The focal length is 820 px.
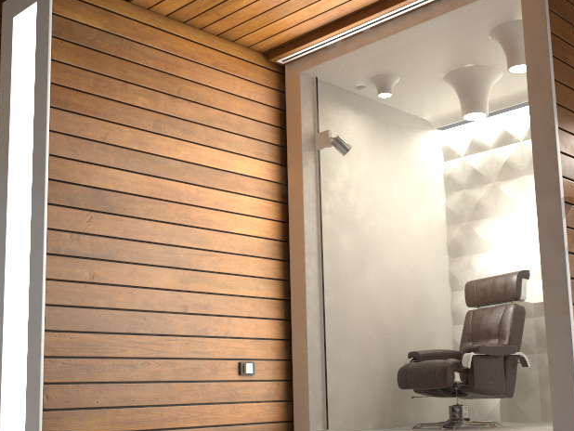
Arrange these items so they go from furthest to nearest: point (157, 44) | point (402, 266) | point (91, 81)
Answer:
point (402, 266)
point (157, 44)
point (91, 81)

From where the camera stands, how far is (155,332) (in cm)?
476

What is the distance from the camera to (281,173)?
5.72 m

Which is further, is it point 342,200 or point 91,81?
point 342,200

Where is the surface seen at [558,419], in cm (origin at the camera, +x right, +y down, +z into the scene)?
(136, 102, 400)

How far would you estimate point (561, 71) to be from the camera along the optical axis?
4.41m

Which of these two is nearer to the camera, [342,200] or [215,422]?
[215,422]

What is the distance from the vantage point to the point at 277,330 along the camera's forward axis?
214 inches

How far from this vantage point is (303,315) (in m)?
5.40

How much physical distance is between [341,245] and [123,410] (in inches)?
76.9

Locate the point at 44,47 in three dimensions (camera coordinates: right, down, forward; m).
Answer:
(-1.32, -0.91, 4.66)

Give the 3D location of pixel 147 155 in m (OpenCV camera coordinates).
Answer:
(-0.82, -0.35, 4.95)

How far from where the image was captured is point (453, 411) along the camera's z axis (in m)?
5.44

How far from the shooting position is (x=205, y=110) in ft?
17.5

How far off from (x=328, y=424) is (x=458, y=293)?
180 centimetres

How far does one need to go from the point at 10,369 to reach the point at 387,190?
3.01m

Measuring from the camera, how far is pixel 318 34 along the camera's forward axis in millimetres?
5430

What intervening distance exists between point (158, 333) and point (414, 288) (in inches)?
89.4

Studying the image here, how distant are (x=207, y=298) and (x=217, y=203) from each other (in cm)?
62

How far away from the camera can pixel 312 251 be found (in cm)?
553

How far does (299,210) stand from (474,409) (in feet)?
7.16

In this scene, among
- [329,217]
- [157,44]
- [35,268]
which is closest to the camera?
[35,268]

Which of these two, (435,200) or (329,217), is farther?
(435,200)
